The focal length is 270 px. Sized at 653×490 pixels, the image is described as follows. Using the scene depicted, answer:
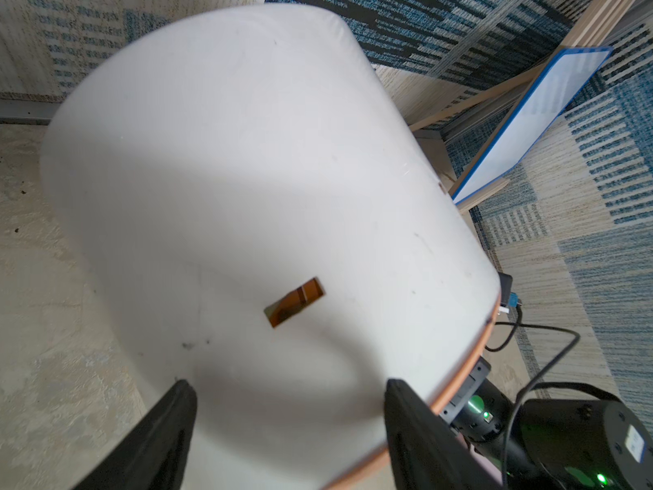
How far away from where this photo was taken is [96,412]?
0.22 meters

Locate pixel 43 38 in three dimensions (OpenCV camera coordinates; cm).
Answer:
(-25.8, -17.7, 21.3)

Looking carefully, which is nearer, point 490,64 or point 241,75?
point 241,75

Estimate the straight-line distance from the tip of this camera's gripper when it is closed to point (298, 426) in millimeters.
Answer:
11

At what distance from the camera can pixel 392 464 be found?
0.308ft

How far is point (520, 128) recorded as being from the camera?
41.7 centimetres

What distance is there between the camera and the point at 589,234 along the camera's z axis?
0.57 metres

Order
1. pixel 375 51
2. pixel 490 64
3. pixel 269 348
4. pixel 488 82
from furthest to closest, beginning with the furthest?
1. pixel 488 82
2. pixel 490 64
3. pixel 375 51
4. pixel 269 348

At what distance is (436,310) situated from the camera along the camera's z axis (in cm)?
11.9

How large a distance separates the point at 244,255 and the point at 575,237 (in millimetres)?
705

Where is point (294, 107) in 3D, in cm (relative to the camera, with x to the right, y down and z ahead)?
(-1.4, -5.4, 11.2)

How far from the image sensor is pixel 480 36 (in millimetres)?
439

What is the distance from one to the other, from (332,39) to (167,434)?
0.533 ft

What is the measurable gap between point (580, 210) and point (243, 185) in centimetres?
69.5

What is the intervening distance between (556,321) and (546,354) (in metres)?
0.07

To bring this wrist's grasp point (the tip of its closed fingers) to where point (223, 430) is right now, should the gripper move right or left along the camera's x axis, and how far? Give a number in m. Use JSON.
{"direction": "left", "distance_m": 0.025}

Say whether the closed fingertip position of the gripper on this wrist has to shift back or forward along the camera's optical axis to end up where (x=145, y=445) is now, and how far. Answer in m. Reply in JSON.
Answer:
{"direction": "back", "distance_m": 0.033}

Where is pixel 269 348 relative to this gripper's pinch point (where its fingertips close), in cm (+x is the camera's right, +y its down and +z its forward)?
(-0.8, -1.4, 0.0)

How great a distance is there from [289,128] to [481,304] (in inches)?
4.46

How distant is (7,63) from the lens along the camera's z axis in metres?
0.22

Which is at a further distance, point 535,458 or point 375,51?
point 375,51

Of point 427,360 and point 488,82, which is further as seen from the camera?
point 488,82

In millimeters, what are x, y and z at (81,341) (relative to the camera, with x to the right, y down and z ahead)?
(-223, 82, 225)

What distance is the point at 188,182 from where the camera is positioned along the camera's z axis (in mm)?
97

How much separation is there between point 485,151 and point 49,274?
51.2 cm

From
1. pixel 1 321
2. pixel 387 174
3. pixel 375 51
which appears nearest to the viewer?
pixel 387 174

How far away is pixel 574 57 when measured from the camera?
0.35 metres
